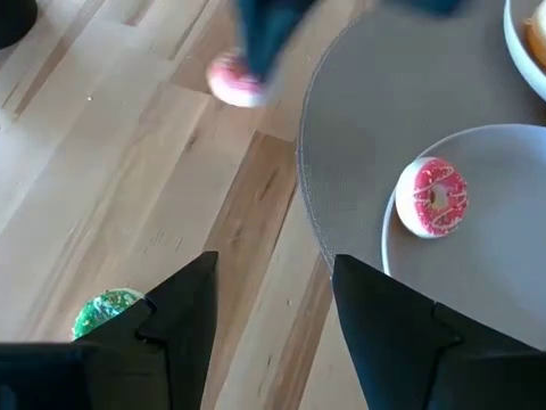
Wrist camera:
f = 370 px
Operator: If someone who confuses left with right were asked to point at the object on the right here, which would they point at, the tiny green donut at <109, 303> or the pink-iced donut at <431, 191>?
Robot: the tiny green donut
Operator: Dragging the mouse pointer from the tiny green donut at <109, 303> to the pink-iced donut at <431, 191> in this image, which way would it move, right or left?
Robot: right
